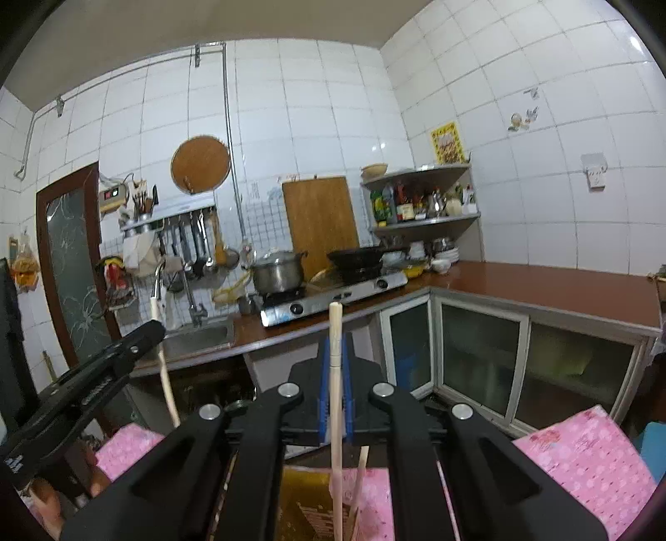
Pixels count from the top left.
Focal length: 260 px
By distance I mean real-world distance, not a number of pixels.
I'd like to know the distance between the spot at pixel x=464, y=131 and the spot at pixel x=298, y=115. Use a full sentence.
As the crow flies, the spot at pixel x=464, y=131 to the spot at pixel x=298, y=115 is 110.7 cm.
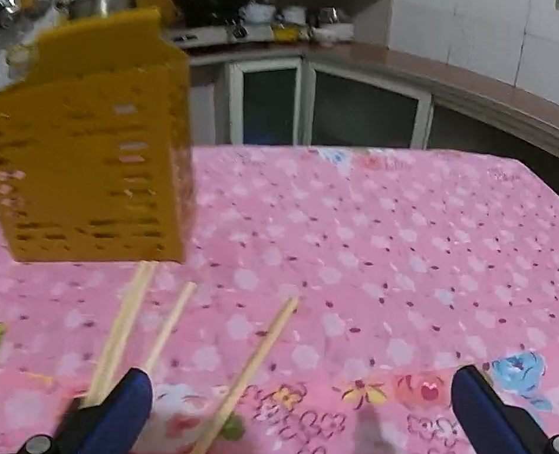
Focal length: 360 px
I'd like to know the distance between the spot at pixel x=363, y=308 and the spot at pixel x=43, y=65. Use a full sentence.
As the crow flies, the spot at pixel x=363, y=308 to the spot at pixel x=43, y=65 is 30.1 cm.
